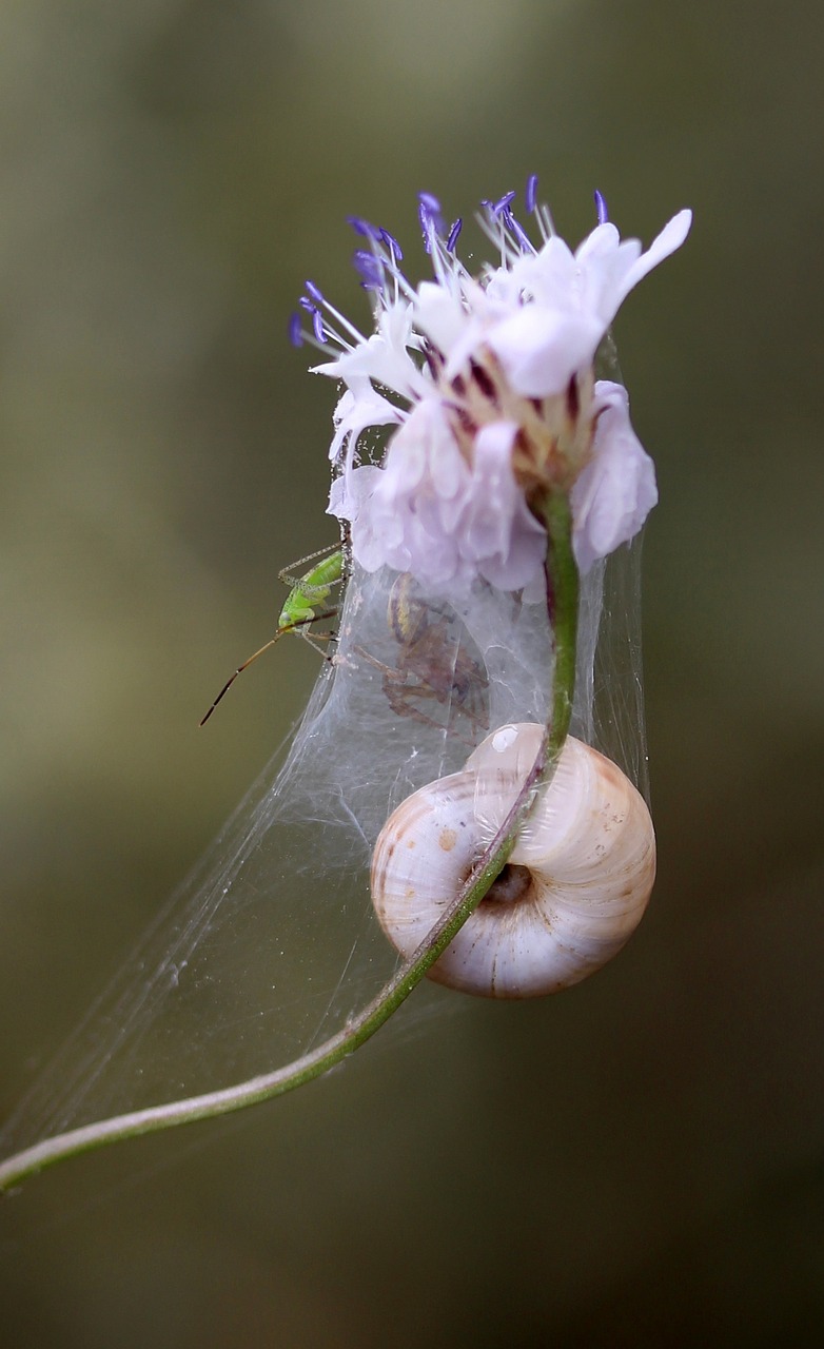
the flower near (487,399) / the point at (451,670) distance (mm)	18
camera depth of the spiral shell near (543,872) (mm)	59
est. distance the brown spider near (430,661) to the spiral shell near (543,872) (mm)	13
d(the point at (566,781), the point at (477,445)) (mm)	16
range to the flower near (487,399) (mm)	51
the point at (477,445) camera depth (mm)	50
